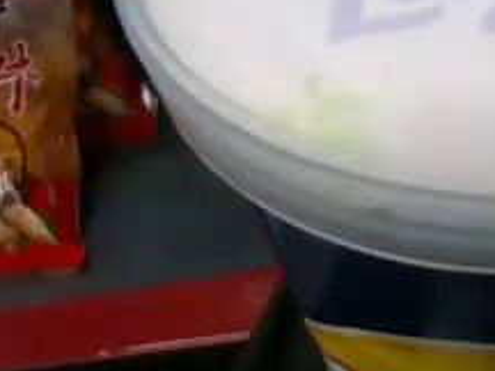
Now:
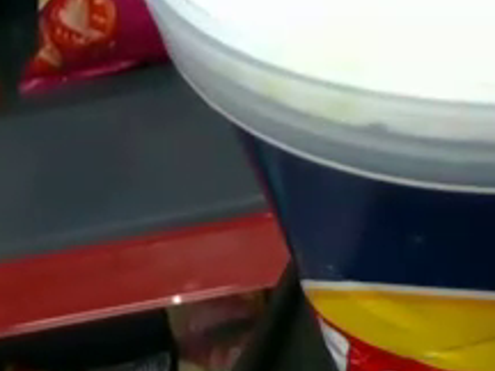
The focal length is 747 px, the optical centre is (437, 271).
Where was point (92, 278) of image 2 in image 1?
[243, 301]
